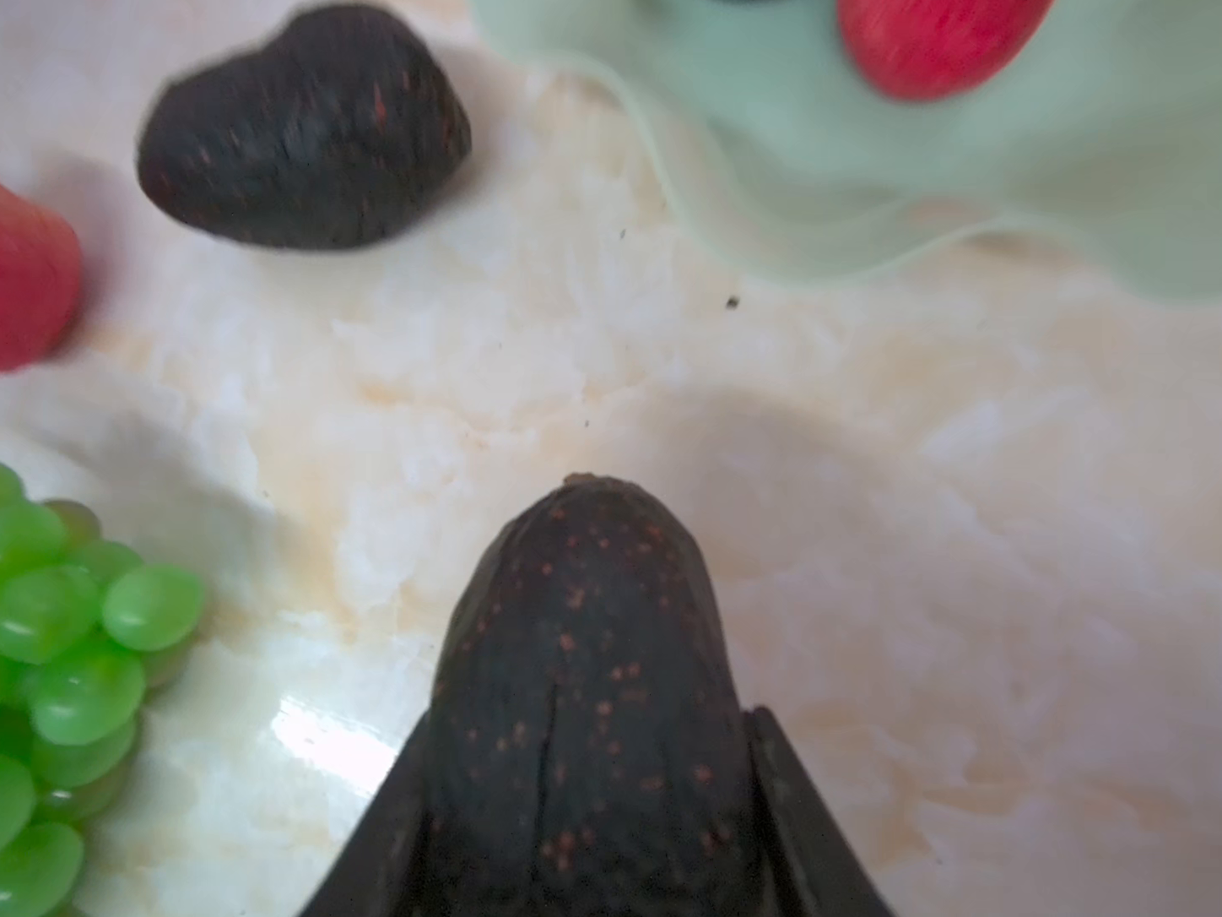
Length of the dark avocado @ 303,147? Answer: 3.2in
How far is the dark avocado @ 303,147 from me, looking through this camera? Answer: 5.4in
